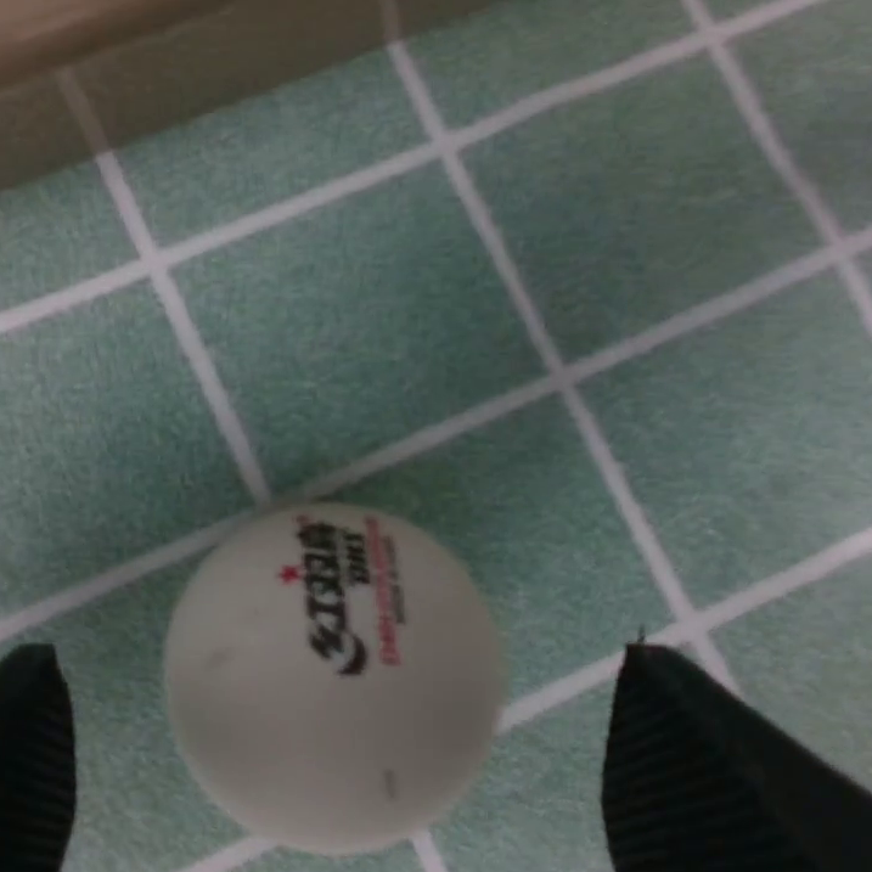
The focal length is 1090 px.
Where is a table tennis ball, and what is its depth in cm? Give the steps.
Pixel: (335, 664)
Edge pixels: (169, 627), (494, 729)
Apparent span = √((494 − 169)² + (729 − 627)²) = 341 px
Real span ≈ 3.8 cm
Depth = focal length × real span ÷ apparent span = 1090 × 3.8 ÷ 341 = 12.1 cm
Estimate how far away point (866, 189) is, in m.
0.179
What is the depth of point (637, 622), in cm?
16.0
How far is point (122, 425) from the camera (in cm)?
15.8
